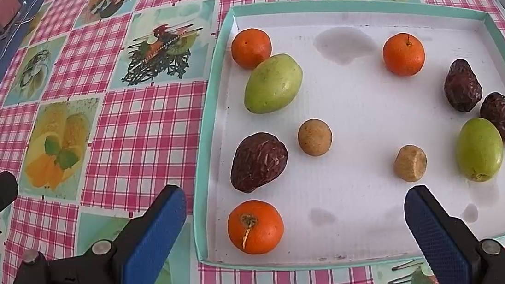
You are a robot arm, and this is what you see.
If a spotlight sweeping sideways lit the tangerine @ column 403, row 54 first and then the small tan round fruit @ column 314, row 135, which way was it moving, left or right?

left

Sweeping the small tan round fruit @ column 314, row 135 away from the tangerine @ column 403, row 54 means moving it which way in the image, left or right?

left

